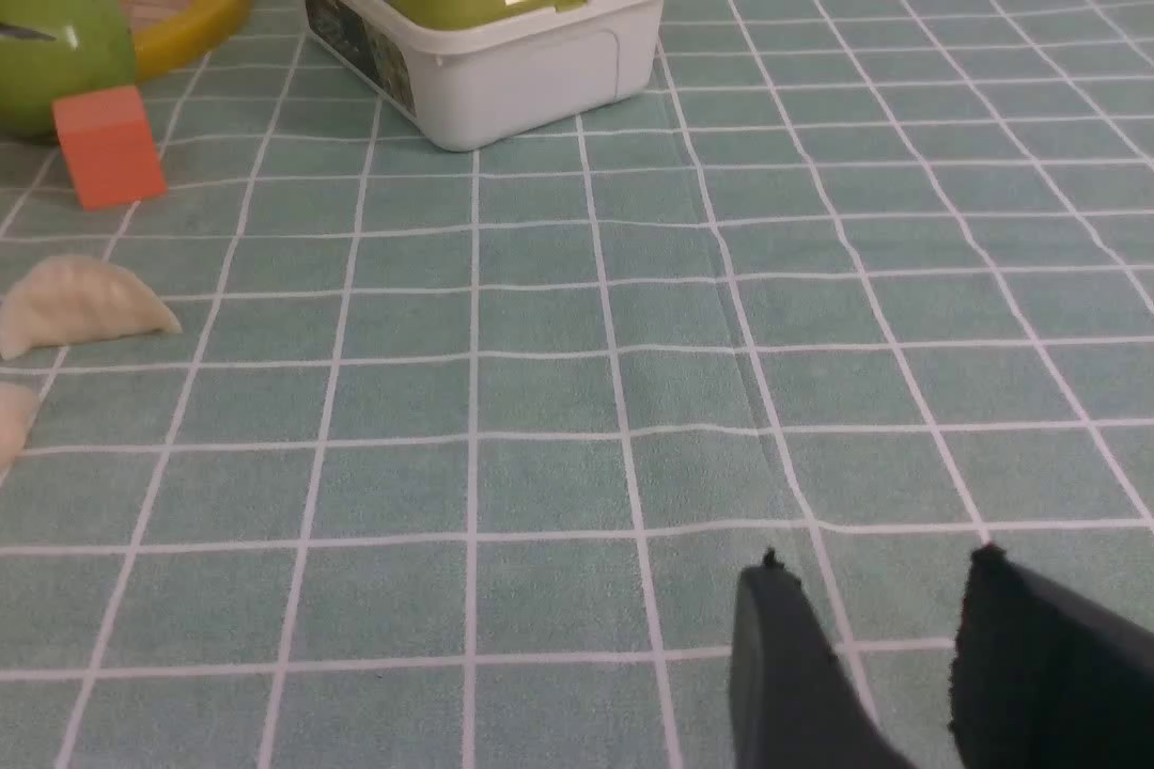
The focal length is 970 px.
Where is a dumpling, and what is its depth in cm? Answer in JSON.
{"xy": [79, 302], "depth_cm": 33.8}
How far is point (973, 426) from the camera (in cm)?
30.2
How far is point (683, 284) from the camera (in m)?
0.360
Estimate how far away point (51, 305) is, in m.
0.336
